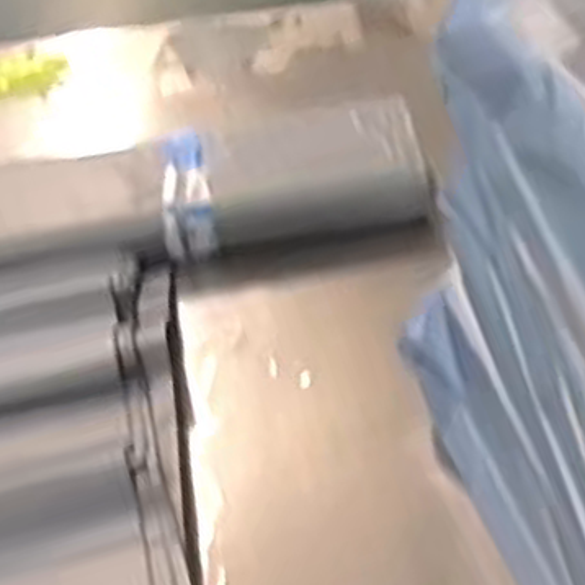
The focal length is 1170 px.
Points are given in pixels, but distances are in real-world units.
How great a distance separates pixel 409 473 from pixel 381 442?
3.3 cm

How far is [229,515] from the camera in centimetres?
77.9

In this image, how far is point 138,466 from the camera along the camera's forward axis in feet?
2.399

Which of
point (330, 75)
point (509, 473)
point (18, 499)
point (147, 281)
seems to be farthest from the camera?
point (330, 75)

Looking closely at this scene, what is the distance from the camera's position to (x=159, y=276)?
2.993ft

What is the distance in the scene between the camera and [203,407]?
0.849 metres

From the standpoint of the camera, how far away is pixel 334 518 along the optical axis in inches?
30.80

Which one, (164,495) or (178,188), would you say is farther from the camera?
(178,188)

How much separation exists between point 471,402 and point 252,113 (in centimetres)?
45.3

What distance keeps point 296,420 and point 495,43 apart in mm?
362

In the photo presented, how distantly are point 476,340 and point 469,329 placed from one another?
0.011 metres

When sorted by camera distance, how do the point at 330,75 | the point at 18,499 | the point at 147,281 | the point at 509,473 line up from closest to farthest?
1. the point at 509,473
2. the point at 18,499
3. the point at 147,281
4. the point at 330,75

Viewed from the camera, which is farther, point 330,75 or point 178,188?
point 330,75

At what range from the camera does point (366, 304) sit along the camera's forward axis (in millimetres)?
906

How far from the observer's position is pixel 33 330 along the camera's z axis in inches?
32.64

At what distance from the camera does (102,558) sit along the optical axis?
0.802 metres

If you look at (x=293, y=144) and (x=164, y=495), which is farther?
(x=293, y=144)

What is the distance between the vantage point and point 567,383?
21.89 inches

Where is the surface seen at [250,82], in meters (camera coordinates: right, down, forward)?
(-0.040, -0.200, 1.110)

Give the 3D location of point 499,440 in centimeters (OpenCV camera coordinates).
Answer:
(11.9, 8.5, 68.4)

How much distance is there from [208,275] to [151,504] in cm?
27.0

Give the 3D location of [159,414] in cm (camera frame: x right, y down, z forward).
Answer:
(-8.9, 8.1, 78.3)

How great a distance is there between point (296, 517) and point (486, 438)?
0.147m
